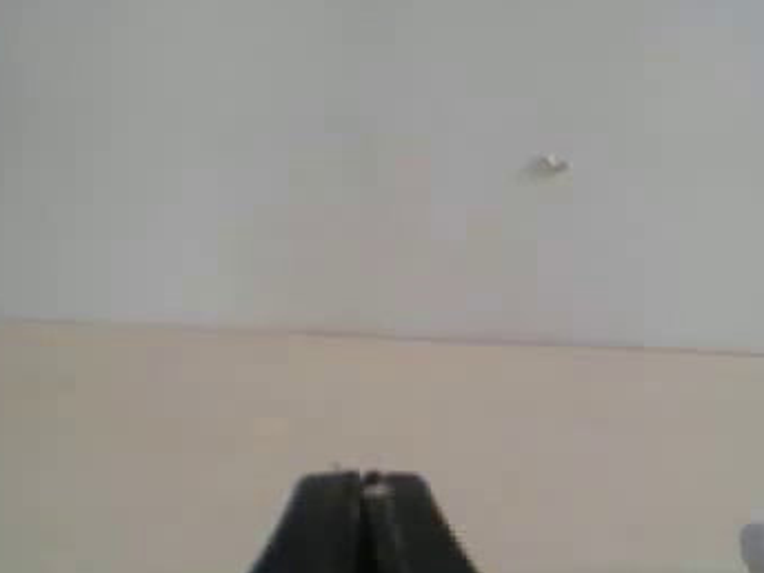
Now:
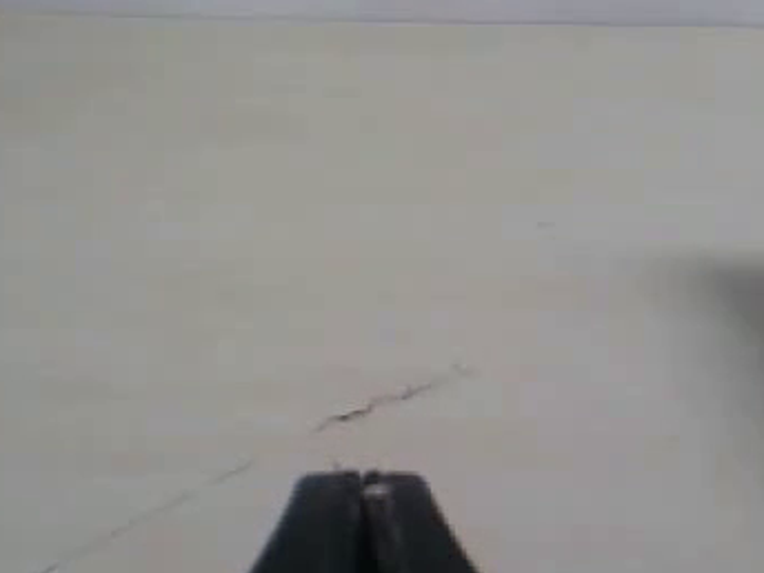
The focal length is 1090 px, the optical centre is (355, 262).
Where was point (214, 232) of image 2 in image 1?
[139, 550]
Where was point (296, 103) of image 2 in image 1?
[227, 415]
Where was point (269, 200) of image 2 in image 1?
[196, 518]
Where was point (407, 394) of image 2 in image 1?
out of view
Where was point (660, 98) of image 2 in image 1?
[572, 420]
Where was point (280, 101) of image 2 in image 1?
[212, 413]
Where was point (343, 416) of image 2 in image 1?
out of view
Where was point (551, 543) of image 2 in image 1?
out of view
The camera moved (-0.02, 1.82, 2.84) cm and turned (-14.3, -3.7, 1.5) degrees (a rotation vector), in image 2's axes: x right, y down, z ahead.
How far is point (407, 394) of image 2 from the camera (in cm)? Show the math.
Same point in image 1: out of view, so can't triangulate
Depth ≈ 39.2 cm
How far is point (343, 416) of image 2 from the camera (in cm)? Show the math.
Same point in image 1: out of view, so can't triangulate
Depth ≈ 38.2 cm
